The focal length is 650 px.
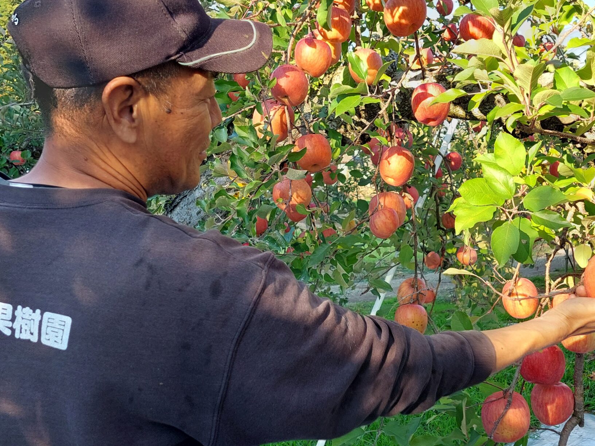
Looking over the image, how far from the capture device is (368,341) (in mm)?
819

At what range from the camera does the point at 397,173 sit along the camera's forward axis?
5.22 ft

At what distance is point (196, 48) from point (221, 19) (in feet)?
0.44

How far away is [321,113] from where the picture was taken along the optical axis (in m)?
2.02

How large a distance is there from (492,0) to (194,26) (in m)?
0.47

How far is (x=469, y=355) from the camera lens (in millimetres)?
897

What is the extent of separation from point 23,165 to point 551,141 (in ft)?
14.0

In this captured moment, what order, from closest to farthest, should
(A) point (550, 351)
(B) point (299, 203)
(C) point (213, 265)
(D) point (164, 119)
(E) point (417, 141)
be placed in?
(C) point (213, 265), (D) point (164, 119), (A) point (550, 351), (B) point (299, 203), (E) point (417, 141)

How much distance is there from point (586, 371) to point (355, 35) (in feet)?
11.7

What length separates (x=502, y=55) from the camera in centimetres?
104

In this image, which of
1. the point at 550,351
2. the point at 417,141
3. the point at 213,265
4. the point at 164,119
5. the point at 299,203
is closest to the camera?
the point at 213,265

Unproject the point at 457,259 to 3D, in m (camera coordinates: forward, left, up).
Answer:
(2.75, -0.69, -0.16)

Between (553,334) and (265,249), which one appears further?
(265,249)

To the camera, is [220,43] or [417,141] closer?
[220,43]

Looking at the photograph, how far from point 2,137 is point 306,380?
4836mm

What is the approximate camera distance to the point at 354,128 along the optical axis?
2060 mm

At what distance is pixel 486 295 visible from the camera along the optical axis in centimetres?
299

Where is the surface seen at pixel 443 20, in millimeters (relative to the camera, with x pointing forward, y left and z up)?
(1931, -447, 622)

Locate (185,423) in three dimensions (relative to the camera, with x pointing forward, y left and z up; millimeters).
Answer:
(782, 129, -236)

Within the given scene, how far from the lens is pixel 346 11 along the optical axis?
160 centimetres

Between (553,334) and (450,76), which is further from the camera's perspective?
(450,76)

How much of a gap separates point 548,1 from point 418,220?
939mm

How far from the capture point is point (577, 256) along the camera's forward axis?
1.22 meters
